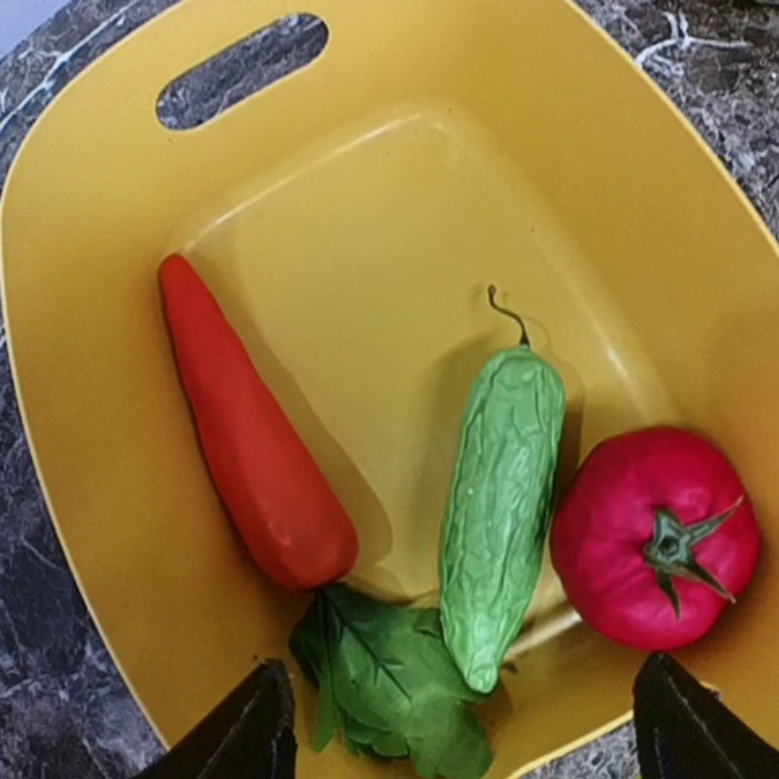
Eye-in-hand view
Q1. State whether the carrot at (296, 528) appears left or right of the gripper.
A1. Left

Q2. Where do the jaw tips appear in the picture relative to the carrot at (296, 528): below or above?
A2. Below

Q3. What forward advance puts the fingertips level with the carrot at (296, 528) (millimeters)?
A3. 101mm

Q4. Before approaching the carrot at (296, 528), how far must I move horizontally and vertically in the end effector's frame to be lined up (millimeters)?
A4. 63mm to the left, then 43mm down

